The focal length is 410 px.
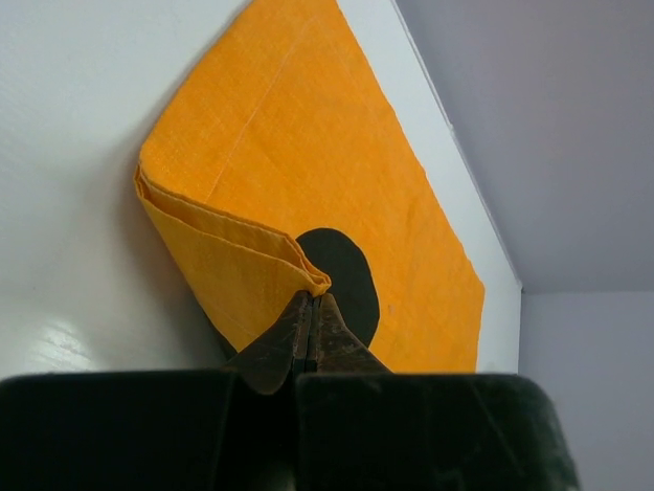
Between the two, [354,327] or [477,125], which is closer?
[354,327]

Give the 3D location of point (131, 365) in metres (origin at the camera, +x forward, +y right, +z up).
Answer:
(0.200, -0.096, -0.059)

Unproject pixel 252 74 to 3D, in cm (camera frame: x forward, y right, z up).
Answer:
(29.1, -5.2, 12.0)

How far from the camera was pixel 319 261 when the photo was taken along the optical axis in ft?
1.081

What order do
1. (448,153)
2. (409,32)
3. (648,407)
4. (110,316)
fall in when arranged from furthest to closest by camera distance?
(648,407) → (448,153) → (409,32) → (110,316)

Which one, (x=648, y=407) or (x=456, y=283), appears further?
(x=648, y=407)

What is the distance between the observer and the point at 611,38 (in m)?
0.510

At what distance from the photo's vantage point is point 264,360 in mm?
83

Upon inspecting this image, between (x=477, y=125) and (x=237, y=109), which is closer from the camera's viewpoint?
(x=237, y=109)

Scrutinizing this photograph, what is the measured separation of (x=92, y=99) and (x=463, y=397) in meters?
0.224

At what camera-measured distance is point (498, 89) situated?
2.002 ft

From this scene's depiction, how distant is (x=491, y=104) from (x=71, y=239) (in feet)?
2.042

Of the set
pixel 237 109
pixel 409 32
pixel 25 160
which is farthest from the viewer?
pixel 409 32

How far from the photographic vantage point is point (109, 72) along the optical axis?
20.8 cm

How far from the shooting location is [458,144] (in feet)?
2.276

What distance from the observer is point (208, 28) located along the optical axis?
0.264 metres

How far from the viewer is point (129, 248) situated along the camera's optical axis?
0.206m

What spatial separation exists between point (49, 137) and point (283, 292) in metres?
0.128

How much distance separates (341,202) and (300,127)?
7.6 cm

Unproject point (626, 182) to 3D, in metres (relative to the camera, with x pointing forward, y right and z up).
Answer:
(0.677, 0.504, 0.106)

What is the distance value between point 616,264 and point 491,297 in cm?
32.8

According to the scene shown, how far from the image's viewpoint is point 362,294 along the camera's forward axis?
37.8 cm
